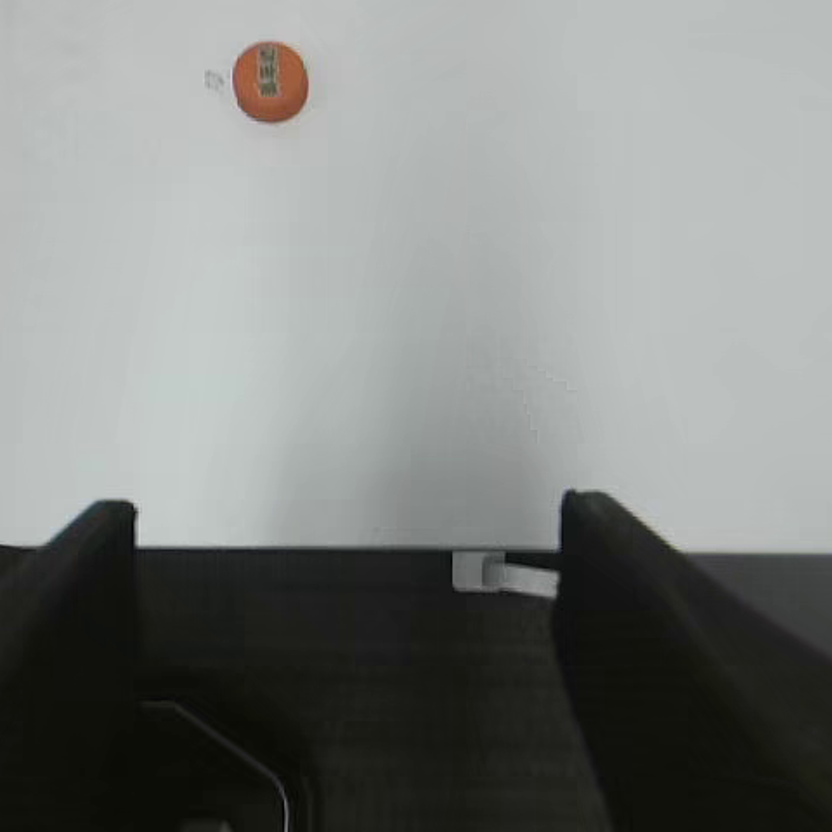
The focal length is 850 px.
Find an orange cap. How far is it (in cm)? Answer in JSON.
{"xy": [269, 77], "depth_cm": 33.0}
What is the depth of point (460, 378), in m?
0.317
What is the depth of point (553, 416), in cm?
31.4
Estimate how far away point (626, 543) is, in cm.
10.0
